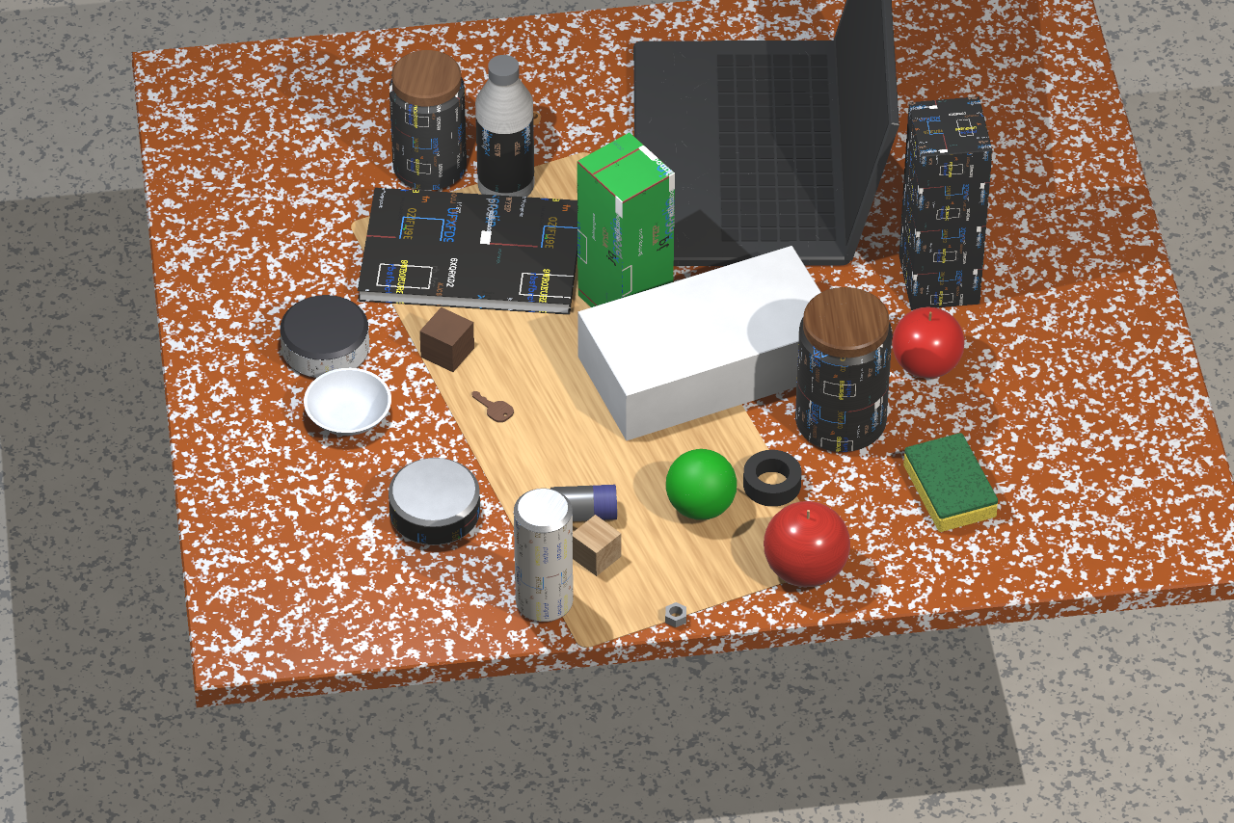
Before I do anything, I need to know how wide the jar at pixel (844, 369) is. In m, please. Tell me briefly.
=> Measured across, the jar at pixel (844, 369) comes to 0.09 m.
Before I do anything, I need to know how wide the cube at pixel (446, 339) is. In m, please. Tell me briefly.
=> Measured across, the cube at pixel (446, 339) comes to 0.05 m.
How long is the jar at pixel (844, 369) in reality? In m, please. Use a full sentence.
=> In the real world, the longest dimension of the jar at pixel (844, 369) is about 0.16 m.
